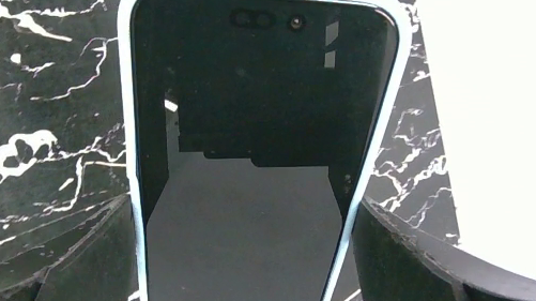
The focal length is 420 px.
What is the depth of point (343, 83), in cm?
11.3
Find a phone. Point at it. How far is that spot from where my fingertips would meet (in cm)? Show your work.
Where the fingertips would meet: at (245, 204), depth ≈ 14.9 cm
Phone: at (261, 75), depth ≈ 11.2 cm
Ahead = object depth - fingertip depth = 11.2 - 14.9 = -3.7 cm
Right of the fingertips ≈ 0.5 cm
Down from the fingertips ≈ -3.9 cm
Total distance = √(ahead² + right² + down²) = √((-3.7)² + 0.5² + (-3.9)²) = 5.4 cm
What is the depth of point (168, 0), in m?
0.10
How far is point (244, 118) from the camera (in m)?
0.12
